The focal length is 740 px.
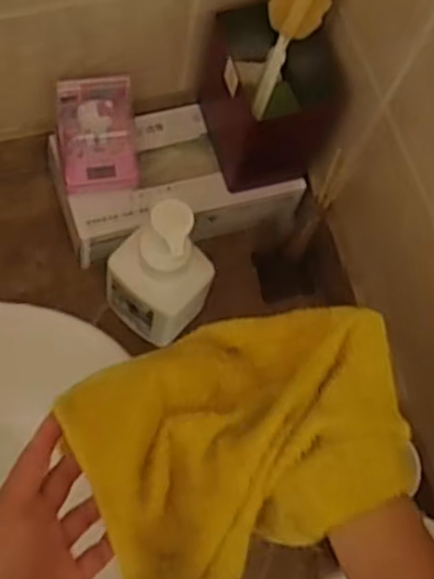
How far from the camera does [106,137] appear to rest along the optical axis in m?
0.723

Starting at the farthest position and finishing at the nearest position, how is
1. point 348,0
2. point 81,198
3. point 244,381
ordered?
1. point 81,198
2. point 348,0
3. point 244,381

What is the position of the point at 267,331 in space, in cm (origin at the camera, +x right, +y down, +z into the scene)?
(3.5, 3.1, 53.9)

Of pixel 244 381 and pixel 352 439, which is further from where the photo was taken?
pixel 244 381

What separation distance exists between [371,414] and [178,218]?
242mm

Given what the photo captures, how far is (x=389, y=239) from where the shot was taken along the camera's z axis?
0.675 metres

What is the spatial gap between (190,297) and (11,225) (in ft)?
0.768

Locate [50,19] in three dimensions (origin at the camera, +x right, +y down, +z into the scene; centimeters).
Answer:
(-14.3, -22.8, 65.2)

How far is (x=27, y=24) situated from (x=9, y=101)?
90mm

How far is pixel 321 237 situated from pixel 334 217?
0.037 meters

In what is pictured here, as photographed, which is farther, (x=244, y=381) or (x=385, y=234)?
(x=385, y=234)

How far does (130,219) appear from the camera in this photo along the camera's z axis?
736 mm

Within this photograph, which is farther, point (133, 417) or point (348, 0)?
point (348, 0)

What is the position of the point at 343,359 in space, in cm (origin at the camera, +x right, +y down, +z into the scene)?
(7.9, 4.5, 47.6)

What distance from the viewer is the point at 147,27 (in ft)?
2.317

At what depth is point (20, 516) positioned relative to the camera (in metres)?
0.390

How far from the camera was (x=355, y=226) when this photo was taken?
72.7cm

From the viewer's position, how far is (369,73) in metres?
0.651

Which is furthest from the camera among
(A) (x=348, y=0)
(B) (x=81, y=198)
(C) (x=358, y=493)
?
(B) (x=81, y=198)

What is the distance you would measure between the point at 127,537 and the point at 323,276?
430mm

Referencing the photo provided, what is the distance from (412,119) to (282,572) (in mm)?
414

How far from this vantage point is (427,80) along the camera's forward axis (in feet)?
1.899

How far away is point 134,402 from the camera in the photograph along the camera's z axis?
47.2 cm
